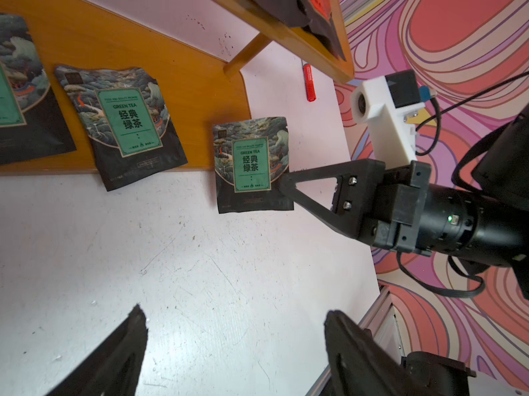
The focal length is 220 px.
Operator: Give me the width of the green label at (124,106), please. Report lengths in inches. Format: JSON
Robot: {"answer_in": 1.4}
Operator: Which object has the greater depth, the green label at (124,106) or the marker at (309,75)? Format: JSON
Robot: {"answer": "marker"}
